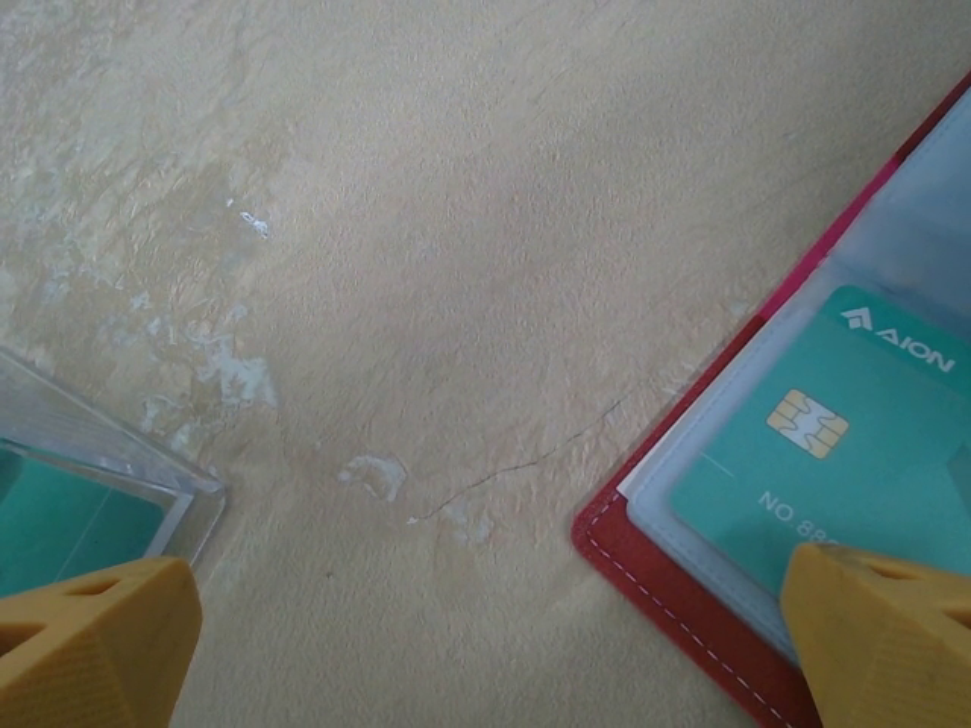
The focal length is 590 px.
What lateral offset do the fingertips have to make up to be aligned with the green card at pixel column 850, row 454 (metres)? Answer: right 0.062 metres
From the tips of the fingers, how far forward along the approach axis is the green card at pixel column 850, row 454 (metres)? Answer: around 0.014 metres
